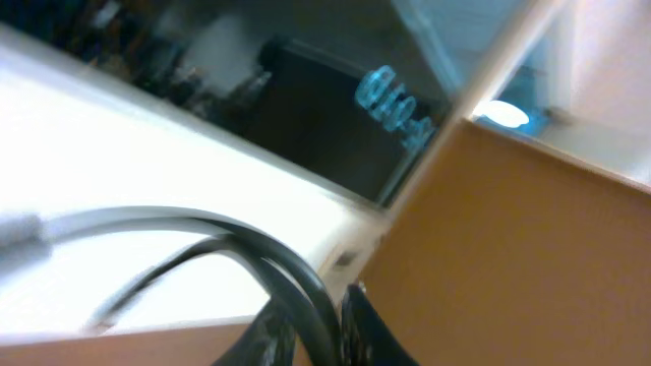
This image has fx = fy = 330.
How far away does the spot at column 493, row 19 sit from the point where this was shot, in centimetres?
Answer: 107.5 centimetres
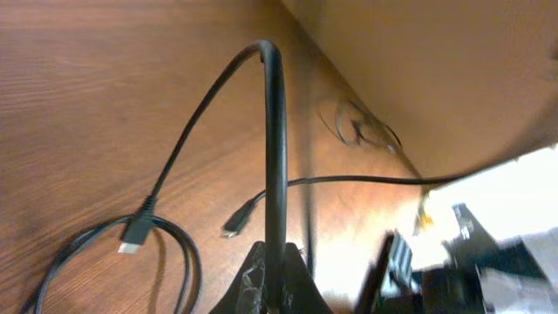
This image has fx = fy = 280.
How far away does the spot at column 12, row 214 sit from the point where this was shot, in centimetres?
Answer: 25.3 centimetres
